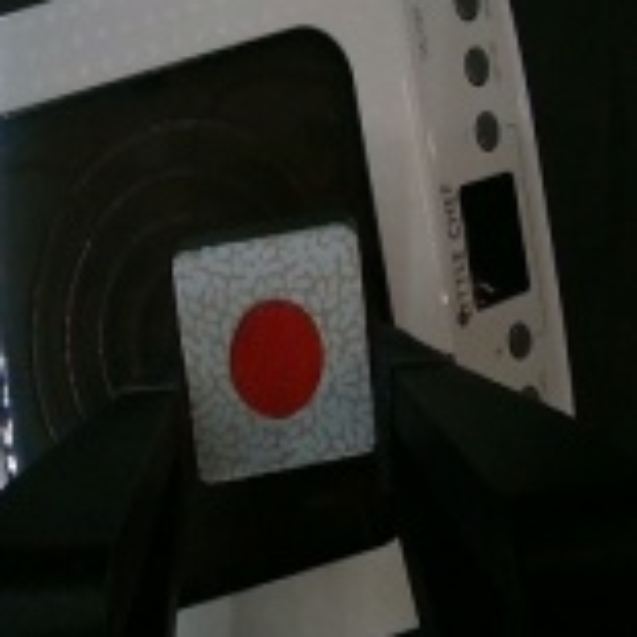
which one closer to camera, the surface at (14,84) or the surface at (593,80)?
surface at (14,84)
The surface at (400,203) is how far from the camera, in cm?
15.9
How far back from the lens is the surface at (396,117), in cm?
15.7
distance from camera to the surface at (22,108), in cm?
14.9
How far does the camera sit from the surface at (310,203), in cm?
15.7
Estimate how far the surface at (14,84) lies from the surface at (396,117) in the physical scene. Answer in cm.
9.4
From this vantage point, how far off is the surface at (92,71), in cm?
15.0
